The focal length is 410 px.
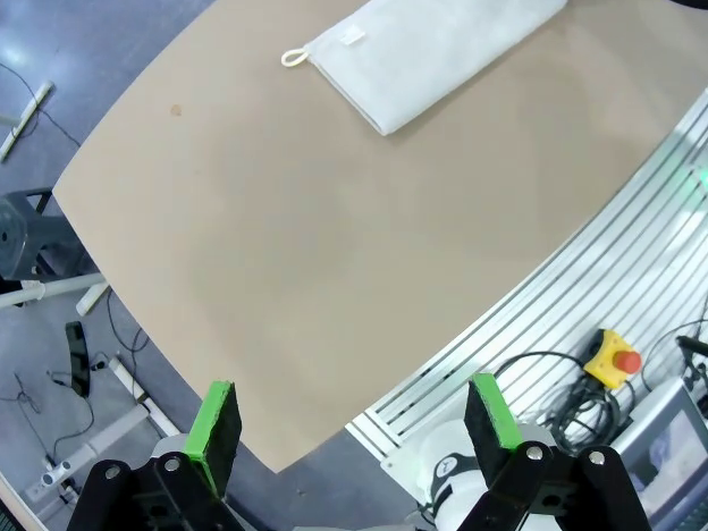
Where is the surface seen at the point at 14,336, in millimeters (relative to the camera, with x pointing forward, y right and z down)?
(1583, -1755, 354)

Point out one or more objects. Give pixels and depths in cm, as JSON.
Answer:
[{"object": "towel", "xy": [433, 53], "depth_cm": 49.1}]

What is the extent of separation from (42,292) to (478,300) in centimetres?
132.4

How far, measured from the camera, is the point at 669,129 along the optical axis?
466 millimetres

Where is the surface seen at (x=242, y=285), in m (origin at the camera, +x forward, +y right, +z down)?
(0.540, -0.150, 0.026)

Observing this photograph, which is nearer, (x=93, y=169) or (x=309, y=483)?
(x=93, y=169)

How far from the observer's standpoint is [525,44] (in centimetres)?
47.9

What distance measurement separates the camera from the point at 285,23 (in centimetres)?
50.6

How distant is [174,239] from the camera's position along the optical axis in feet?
1.787

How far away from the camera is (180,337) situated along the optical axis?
55.6 centimetres

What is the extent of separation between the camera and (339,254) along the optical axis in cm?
52.6

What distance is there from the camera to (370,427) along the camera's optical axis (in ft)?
2.256

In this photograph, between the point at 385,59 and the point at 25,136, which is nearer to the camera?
the point at 385,59

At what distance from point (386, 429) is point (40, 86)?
7.011 feet

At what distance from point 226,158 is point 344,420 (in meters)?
0.394

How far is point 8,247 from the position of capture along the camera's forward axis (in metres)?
1.106

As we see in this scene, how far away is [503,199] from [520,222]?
3.8cm

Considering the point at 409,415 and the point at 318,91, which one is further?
the point at 409,415
